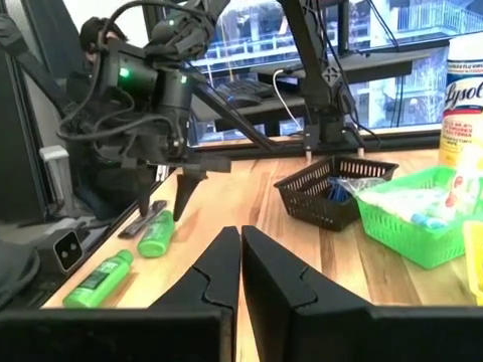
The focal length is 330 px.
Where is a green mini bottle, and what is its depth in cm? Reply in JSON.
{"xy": [98, 286], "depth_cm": 36.7}
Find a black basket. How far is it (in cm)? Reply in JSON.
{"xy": [325, 215], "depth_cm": 43.7}
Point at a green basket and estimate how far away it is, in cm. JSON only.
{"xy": [431, 246], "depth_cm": 32.9}
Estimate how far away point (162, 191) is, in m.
0.666
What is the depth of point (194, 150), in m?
0.861
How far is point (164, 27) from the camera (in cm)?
41.1
